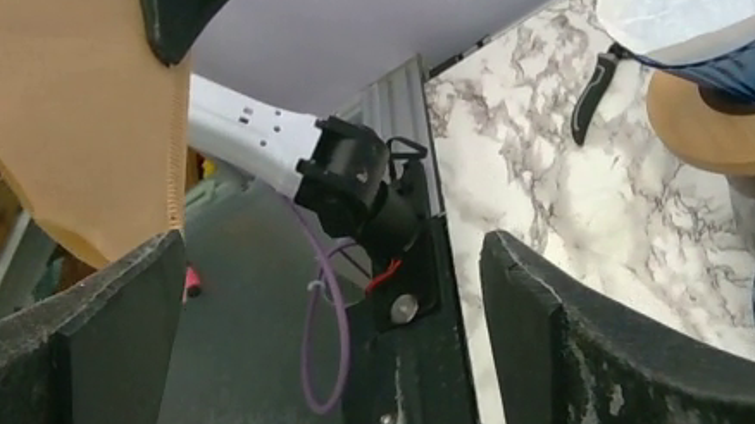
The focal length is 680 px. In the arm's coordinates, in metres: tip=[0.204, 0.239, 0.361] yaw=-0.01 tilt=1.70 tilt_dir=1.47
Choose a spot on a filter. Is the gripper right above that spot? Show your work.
Filter: pixel (24, 64)
Going straight down, the gripper lands: below the picture
Offset right in the picture ≈ -0.058 m
Offset up in the picture ≈ 0.051 m
Picture right, in the arm's axes = (cos(yaw), sin(yaw)) = (cos(-0.01), sin(-0.01)) = (1.000, -0.010)
Picture up, in the arm's axes = (-sin(yaw), cos(yaw)) = (0.010, 1.000)
Move = offset right * picture right + offset up * picture up = -0.058 * (1.000, -0.010) + 0.051 * (0.010, 1.000) = (-0.057, 0.052) m
Goal = tip + move = (0.204, 0.239) + (-0.057, 0.052) = (0.147, 0.291) m
Distance to move = sqrt((-0.057)^2 + 0.052^2) = 0.077 m
Lined up (within 0.02 m)? 0.077 >= 0.02, so no
